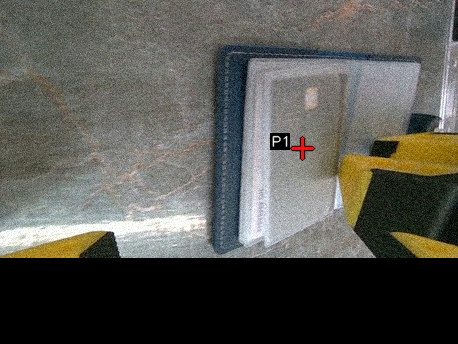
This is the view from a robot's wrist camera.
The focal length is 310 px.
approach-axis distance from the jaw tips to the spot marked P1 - 7.3 centimetres
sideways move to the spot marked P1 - right: 2.9 centimetres
